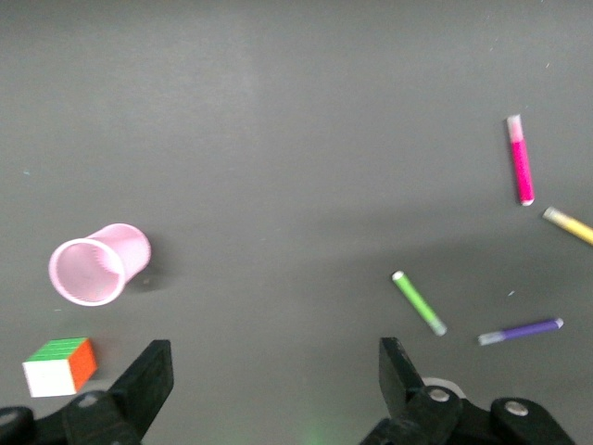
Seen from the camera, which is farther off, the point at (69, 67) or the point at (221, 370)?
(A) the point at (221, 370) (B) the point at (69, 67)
(A)

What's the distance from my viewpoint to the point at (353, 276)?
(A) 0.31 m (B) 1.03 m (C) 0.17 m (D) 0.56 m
(D)

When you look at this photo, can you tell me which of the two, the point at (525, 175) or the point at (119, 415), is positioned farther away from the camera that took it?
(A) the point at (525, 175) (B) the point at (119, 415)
(A)

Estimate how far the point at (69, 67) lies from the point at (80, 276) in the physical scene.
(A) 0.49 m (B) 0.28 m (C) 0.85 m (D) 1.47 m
(B)

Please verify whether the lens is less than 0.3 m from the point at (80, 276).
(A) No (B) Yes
(A)

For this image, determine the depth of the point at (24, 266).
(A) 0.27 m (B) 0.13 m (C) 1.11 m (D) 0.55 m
(D)

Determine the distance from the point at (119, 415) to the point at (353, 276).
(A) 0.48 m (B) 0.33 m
(A)

